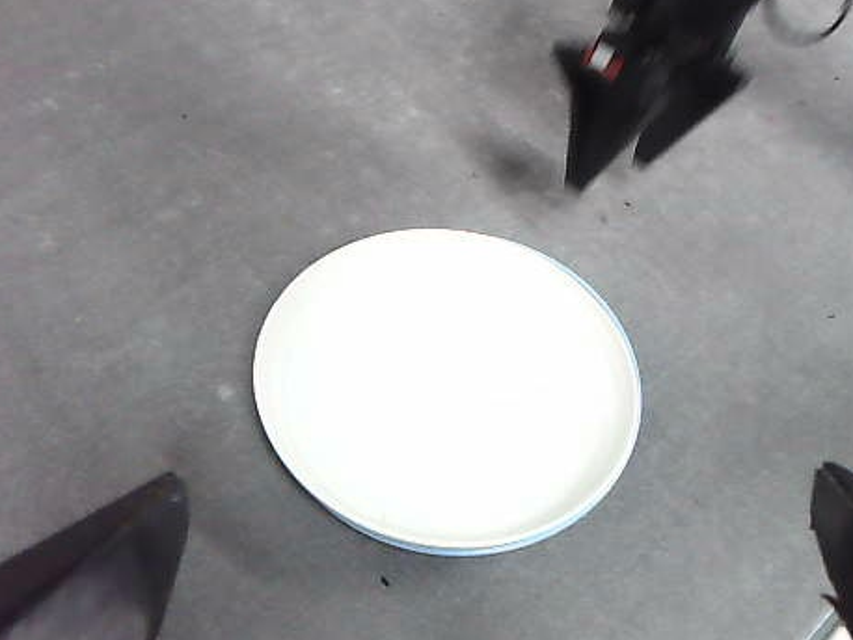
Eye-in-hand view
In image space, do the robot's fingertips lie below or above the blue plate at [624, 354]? below
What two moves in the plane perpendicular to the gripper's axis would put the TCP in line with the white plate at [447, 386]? left: 3.3cm; down: 14.8cm
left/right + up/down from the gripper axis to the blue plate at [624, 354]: right: 6.9cm; down: 13.6cm
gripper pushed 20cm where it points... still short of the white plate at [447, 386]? yes
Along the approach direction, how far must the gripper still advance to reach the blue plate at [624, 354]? 34.2cm
